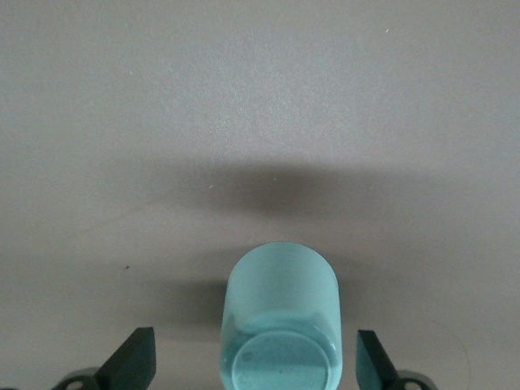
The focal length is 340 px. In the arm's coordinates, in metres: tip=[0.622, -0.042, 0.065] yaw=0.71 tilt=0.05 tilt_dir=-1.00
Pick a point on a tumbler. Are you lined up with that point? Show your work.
Tumbler: at (279, 346)
Going straight down, the gripper lands at: (259, 338)
Offset right in the image ≈ 0.010 m
Offset up in the image ≈ 0.006 m, after correcting for the viewing angle (in raw pixels, the point is below the landing spot)
Image right, in the arm's axes = (cos(yaw), sin(yaw)) = (cos(0.71), sin(0.71)) = (0.758, 0.652)
Image up, in the arm's axes = (-sin(yaw), cos(yaw)) = (-0.652, 0.758)
Move = offset right × image right + offset up × image up = 0.010 × (0.758, 0.652) + 0.006 × (-0.652, 0.758) = (0.004, 0.011) m
New position = tip + move = (0.622, -0.042) + (0.004, 0.011) = (0.626, -0.031) m
Length of the move = √(0.004² + 0.011²) = 0.012 m
Lined up (within 0.02 m)? 0.012 < 0.02, so yes
